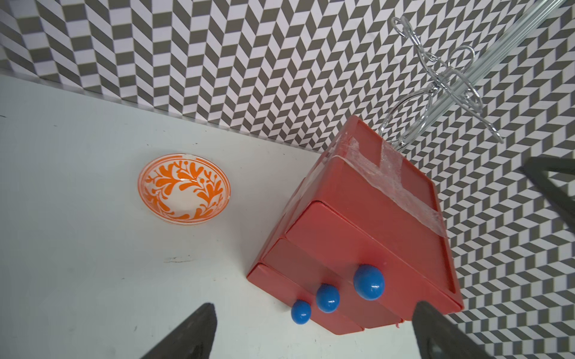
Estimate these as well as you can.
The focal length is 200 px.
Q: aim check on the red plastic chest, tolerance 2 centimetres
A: no
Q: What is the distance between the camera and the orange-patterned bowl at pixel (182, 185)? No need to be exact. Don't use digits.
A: thirty-three centimetres
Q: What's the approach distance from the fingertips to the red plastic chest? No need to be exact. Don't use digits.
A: nine centimetres
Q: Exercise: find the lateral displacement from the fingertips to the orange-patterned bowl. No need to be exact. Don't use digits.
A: left nineteen centimetres
